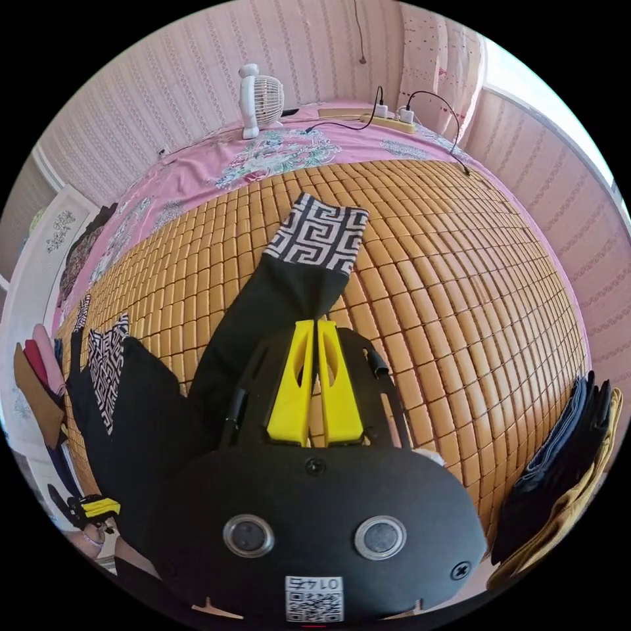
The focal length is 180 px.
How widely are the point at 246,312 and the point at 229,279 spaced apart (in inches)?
2.46

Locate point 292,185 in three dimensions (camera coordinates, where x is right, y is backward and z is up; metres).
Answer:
(-0.043, -0.278, 0.249)

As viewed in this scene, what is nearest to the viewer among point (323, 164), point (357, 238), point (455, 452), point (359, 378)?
point (359, 378)

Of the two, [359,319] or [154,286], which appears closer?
[359,319]

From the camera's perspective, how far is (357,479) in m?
0.040

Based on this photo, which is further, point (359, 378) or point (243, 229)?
point (243, 229)

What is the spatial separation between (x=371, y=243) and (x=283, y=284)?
0.401 ft

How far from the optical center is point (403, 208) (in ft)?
0.767

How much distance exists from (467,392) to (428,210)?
0.268 m

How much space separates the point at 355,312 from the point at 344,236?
10.6cm

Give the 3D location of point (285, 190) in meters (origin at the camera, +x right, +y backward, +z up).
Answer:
(-0.054, -0.274, 0.232)

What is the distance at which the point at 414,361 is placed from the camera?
0.551 feet

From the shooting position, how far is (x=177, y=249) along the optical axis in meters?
0.264

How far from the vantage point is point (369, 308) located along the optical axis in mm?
191

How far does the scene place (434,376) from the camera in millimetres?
161

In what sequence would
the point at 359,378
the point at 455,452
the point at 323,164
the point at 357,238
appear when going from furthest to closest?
1. the point at 323,164
2. the point at 357,238
3. the point at 455,452
4. the point at 359,378

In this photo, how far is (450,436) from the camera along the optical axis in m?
0.138

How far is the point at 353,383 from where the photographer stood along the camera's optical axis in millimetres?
74

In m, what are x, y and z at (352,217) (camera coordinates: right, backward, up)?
(0.051, -0.232, 0.147)

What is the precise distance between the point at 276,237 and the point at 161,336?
0.220m

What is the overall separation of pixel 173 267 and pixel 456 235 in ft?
1.493

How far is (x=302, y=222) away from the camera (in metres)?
0.239
